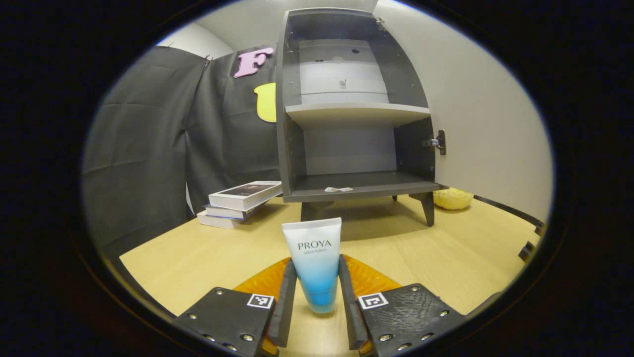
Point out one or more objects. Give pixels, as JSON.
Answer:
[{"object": "gray cabinet", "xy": [292, 144]}]

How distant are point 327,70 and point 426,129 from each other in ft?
1.720

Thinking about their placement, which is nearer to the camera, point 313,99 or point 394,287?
point 394,287

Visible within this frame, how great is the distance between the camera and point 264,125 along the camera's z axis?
0.873m

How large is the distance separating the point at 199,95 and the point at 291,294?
1.384 meters

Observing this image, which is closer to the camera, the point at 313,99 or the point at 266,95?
the point at 313,99

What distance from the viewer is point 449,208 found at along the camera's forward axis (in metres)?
0.410

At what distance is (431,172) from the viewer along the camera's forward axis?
0.343m

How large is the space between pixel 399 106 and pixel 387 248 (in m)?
0.373

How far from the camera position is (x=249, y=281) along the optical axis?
86 mm

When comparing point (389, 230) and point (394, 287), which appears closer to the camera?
point (394, 287)

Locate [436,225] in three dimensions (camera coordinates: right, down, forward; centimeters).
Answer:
(35.9, 15.4, 35.3)

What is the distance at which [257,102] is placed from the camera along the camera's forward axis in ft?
2.768

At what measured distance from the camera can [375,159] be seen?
1.940 feet

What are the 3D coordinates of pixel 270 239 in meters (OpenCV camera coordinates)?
(-0.127, 0.188, 0.404)

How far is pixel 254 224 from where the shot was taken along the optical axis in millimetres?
508

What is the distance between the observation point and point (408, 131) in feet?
1.445

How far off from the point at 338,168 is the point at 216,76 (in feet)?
4.049
